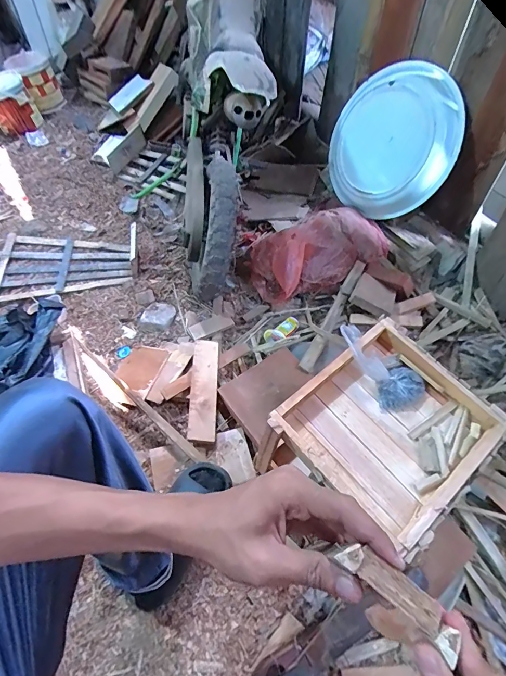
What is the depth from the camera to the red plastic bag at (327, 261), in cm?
107.5
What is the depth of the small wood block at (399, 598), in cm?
20.6
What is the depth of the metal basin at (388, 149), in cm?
102.0
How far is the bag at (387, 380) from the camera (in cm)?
56.8
